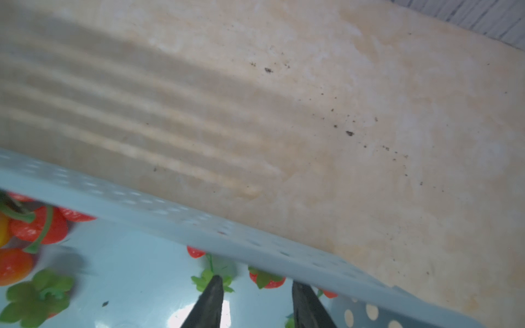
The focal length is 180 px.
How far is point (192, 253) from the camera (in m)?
0.123
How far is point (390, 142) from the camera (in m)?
0.148
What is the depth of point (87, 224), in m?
0.123
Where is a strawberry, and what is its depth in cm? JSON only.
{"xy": [267, 280], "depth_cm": 12.4}
